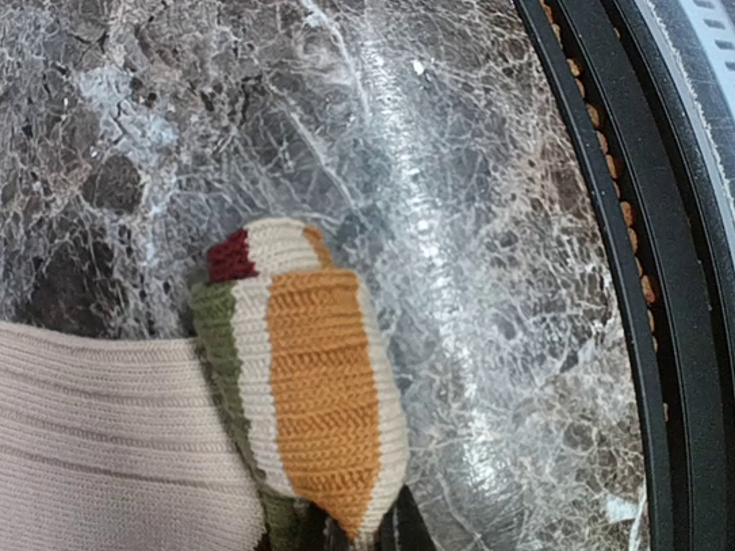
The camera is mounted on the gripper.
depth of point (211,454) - 8.9 cm
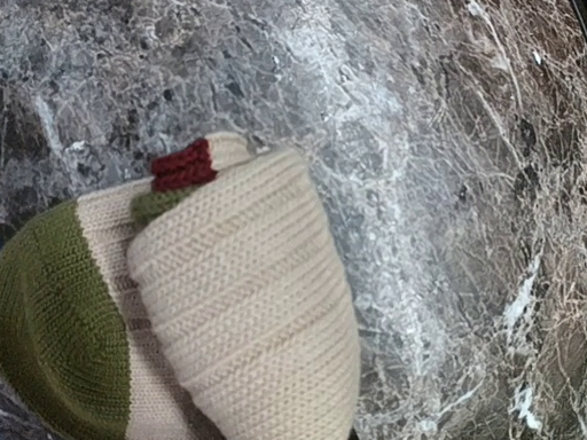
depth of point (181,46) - 9.3 cm
